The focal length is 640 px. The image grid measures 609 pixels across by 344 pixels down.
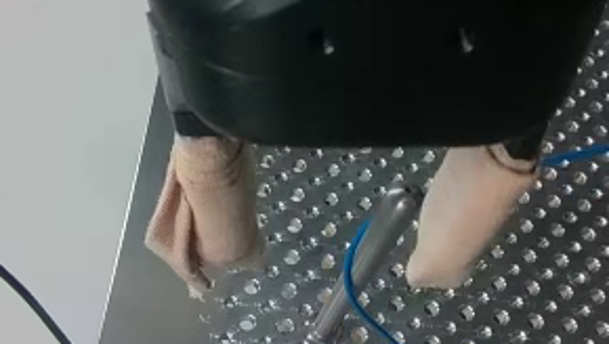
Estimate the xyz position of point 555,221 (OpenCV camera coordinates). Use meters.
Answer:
(0.154, 0.030, 0.391)

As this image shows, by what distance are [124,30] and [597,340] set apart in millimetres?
344

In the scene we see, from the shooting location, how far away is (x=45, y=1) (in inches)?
16.75

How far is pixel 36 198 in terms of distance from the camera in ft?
1.158

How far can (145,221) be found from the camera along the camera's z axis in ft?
1.151

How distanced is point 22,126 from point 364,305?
0.729 feet

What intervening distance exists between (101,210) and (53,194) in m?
0.028

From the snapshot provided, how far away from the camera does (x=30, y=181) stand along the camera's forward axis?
35.7cm

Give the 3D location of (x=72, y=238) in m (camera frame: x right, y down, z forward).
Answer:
(-0.125, 0.036, 0.344)

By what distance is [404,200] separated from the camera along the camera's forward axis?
199 mm

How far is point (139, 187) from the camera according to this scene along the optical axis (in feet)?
1.187

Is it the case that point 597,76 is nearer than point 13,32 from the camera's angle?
No

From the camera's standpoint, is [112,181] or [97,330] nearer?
[97,330]

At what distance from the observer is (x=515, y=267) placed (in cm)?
37.2

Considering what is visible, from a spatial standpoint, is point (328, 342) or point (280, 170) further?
point (280, 170)

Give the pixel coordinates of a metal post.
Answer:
(366, 259)

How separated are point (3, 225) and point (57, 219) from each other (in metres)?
0.028

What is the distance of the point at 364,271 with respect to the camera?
24.2cm
